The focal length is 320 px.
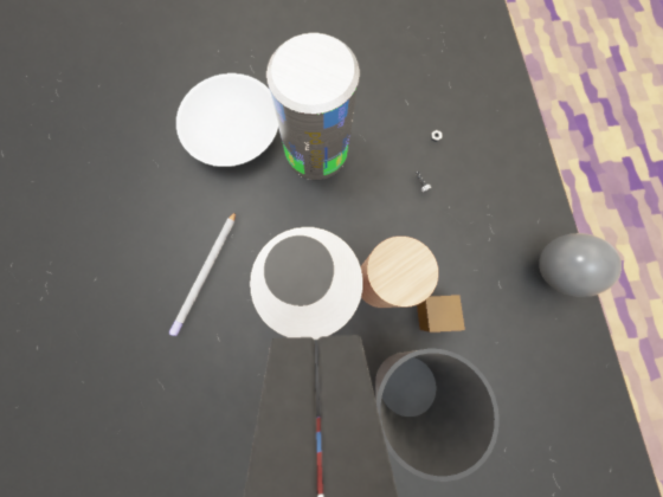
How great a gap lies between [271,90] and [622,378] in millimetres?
392

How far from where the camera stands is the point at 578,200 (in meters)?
1.35

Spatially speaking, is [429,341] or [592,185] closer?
[429,341]

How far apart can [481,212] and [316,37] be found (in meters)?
0.23

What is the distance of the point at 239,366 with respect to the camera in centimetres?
29.5

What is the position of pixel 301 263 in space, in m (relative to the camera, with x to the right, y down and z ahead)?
(-0.013, 0.006, 0.133)

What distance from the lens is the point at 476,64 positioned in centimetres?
36.5

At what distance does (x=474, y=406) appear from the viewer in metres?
0.24

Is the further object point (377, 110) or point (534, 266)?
point (377, 110)

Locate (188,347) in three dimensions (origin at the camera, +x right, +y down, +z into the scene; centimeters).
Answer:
(-13.7, 9.4, 29.7)

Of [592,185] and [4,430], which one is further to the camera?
[592,185]

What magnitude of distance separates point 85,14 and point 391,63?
37.6cm

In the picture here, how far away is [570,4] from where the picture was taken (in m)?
1.55

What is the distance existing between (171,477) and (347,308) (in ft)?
0.81

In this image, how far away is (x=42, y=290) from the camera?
304mm

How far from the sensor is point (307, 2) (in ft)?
1.24

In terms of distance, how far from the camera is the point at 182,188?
0.33m
